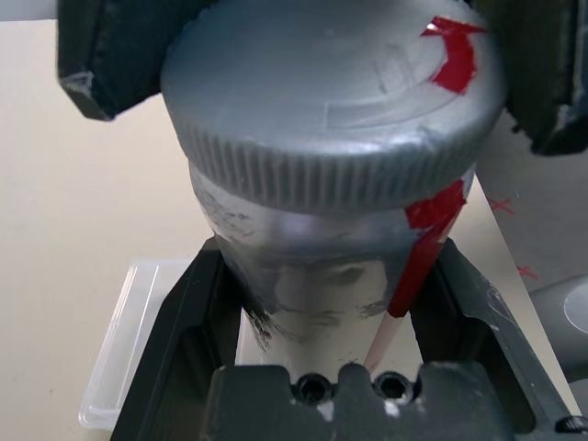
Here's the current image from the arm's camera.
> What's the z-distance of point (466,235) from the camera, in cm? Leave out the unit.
27.3
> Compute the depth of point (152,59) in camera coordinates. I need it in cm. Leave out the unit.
6.9
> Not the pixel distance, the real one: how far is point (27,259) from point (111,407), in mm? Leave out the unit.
138
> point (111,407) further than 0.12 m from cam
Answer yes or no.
yes
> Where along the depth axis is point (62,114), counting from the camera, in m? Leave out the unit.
0.383
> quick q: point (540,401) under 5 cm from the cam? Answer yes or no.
no
